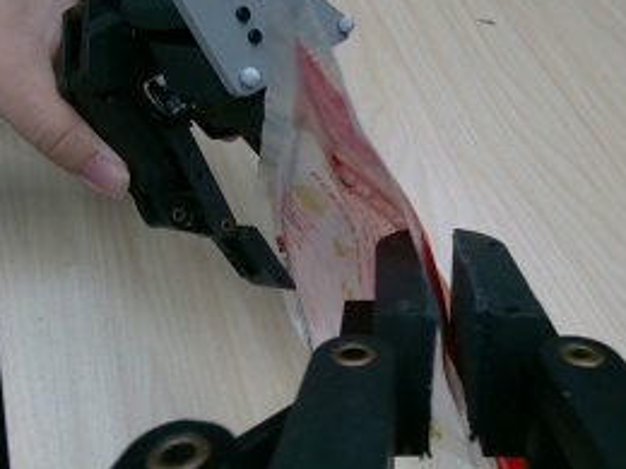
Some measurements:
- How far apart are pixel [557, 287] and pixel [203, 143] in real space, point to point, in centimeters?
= 24.3
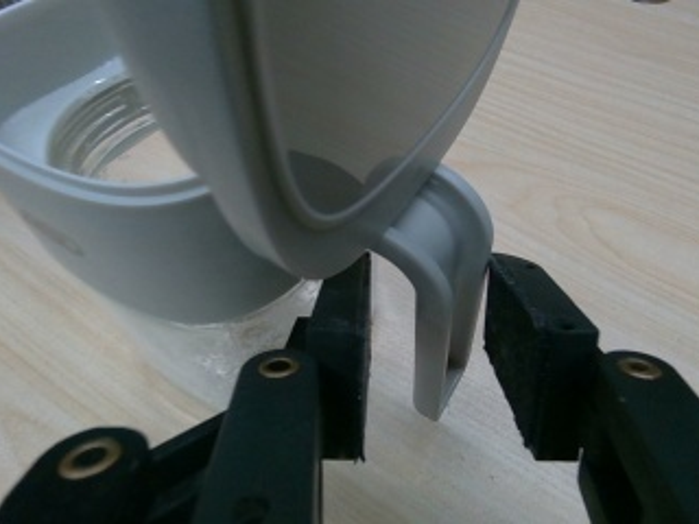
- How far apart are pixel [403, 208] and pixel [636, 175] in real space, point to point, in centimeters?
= 18.9
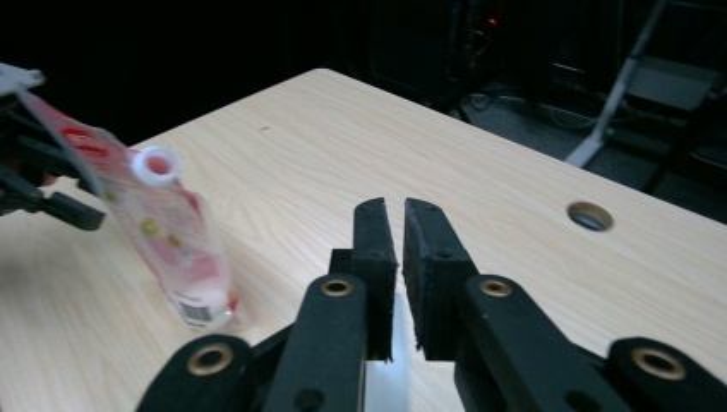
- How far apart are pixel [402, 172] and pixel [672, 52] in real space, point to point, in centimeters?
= 140.9
